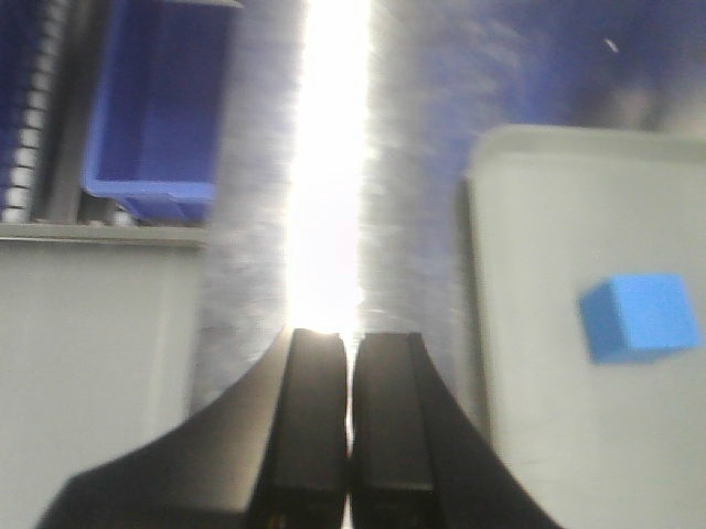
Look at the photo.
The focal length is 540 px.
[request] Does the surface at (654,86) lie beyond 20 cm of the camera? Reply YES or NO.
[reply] YES
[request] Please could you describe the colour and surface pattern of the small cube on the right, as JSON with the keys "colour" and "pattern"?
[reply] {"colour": "blue", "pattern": "plain"}
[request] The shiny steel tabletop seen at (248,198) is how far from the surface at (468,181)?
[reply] 12.7 cm
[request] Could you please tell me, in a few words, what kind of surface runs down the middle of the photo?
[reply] A shiny metal surface
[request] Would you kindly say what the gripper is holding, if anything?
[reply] The gripper doesn't appear to be holding anything, as its dark fingers are together with nothing visible between them.
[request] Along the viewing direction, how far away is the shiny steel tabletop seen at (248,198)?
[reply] 30.3 cm
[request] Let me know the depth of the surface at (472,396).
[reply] 26.9 cm
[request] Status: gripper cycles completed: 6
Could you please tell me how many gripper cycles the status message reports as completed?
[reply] The status message reports 6 completed gripper cycles.
